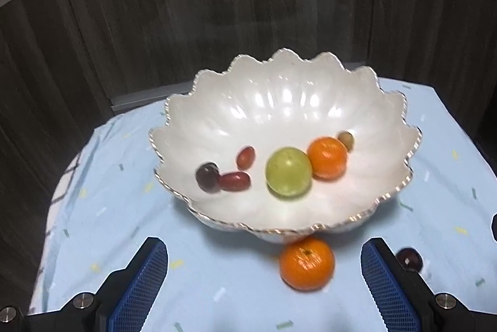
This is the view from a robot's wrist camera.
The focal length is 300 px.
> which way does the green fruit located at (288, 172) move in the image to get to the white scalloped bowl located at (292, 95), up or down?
Up
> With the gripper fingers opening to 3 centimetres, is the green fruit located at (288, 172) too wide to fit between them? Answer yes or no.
Yes
